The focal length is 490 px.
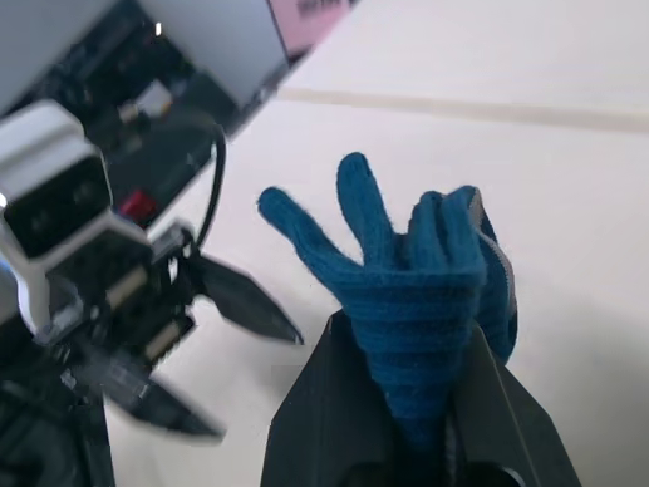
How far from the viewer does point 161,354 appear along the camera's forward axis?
0.233 metres

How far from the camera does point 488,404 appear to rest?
6.1 cm

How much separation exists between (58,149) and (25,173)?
0.015m

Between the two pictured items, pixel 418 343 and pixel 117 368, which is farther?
pixel 117 368

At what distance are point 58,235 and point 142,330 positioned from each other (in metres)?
0.054

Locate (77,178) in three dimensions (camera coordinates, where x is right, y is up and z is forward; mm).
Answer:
(-97, 25, 199)

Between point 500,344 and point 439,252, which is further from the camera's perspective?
point 500,344

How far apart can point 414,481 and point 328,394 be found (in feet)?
0.055

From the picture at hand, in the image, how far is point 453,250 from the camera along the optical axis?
0.221 ft

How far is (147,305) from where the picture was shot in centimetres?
23.2

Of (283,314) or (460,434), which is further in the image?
(283,314)

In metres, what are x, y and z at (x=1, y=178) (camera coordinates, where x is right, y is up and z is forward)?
(-0.119, 0.024, 0.188)

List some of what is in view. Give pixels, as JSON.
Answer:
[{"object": "blue socks", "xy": [416, 279]}]

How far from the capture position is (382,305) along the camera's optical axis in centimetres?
6.1

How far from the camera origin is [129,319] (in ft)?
0.738

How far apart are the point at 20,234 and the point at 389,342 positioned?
180 mm

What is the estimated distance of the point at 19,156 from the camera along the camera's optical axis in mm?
191

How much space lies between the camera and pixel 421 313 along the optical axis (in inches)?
2.36
